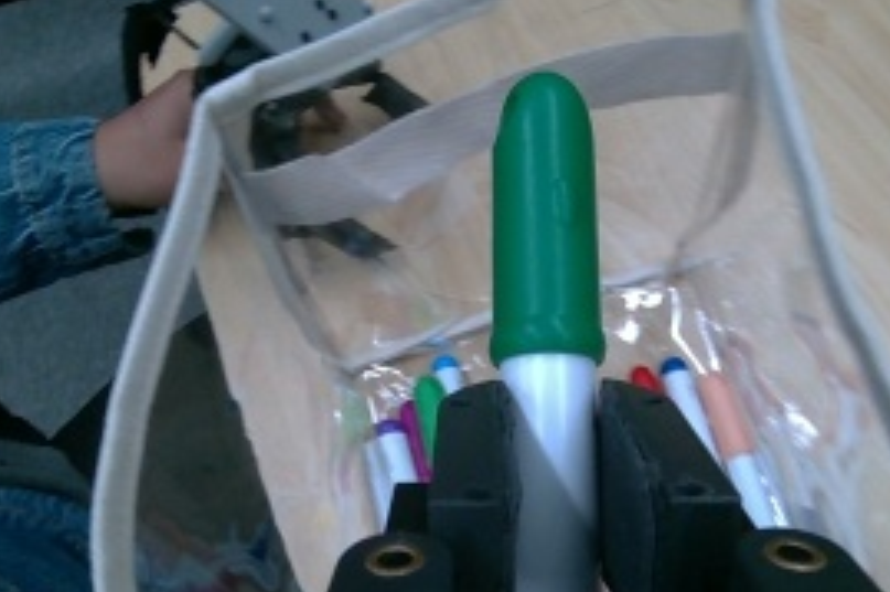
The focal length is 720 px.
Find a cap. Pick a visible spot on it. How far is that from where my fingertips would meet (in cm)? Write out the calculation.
Where the fingertips would meet: at (545, 432), depth: about 11.2 cm
Cap: at (547, 226), depth: about 11.4 cm
Ahead = object depth - fingertip depth = 11.4 - 11.2 = 0.2 cm
Right of the fingertips: about 0.1 cm
Down from the fingertips: about -3.3 cm
Distance = sqrt(ahead^2 + right^2 + down^2) = sqrt(0.2^2 + 0.1^2 + (-3.3)^2) = 3.3 cm
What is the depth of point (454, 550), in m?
0.076
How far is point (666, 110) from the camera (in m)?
0.441
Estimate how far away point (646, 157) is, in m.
0.429
